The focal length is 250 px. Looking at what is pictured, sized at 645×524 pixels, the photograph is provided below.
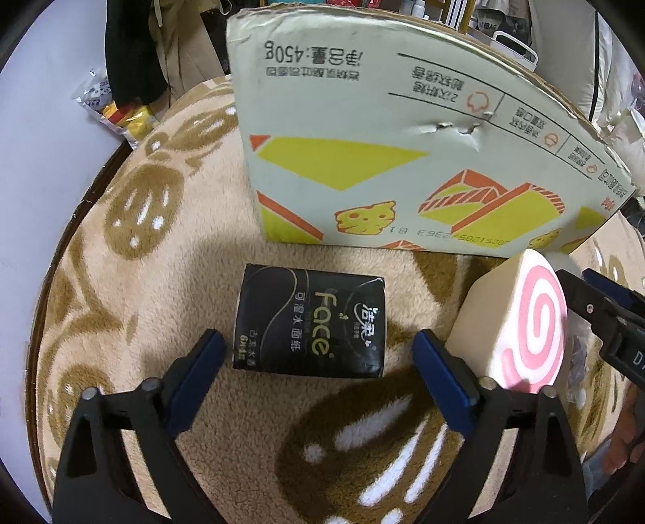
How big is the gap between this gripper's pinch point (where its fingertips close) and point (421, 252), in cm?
7.2

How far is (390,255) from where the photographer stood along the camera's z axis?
13.6 cm

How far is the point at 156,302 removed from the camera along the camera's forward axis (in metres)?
0.129

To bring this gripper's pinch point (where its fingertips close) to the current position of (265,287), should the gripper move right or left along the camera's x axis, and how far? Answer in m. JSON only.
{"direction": "left", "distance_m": 0.023}

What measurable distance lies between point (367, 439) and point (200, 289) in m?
0.120

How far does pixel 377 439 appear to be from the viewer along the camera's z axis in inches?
3.84

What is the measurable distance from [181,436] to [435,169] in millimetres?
173

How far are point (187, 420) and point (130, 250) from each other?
14.2 cm

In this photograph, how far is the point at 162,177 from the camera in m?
0.176

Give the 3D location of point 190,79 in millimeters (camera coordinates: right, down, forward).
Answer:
(-441, -630, 596)

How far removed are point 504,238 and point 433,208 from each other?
0.061 m

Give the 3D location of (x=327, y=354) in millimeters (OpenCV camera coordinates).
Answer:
(3, 37, 95)

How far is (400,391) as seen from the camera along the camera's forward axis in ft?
0.352

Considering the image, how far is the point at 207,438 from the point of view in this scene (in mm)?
95

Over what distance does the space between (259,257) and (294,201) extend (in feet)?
0.154

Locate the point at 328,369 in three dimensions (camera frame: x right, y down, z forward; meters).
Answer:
(0.004, 0.043, 0.094)

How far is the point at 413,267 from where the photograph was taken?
0.133 m

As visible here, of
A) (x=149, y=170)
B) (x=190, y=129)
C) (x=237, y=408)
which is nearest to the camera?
(x=237, y=408)

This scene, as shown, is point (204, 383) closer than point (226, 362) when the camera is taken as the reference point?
Yes

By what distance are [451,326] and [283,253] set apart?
0.104 meters

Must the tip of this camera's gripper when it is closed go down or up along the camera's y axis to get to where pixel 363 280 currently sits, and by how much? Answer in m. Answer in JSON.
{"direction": "up", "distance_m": 0.027}

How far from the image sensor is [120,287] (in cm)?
13.5

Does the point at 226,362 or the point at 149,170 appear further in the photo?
the point at 149,170

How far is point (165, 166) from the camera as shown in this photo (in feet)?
0.593

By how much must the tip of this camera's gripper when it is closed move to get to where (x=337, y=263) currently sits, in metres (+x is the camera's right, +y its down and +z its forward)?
(0.010, -0.034, 0.004)

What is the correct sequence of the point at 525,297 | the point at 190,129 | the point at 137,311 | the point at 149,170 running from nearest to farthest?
the point at 525,297 < the point at 137,311 < the point at 149,170 < the point at 190,129

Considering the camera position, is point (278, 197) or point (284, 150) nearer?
point (284, 150)
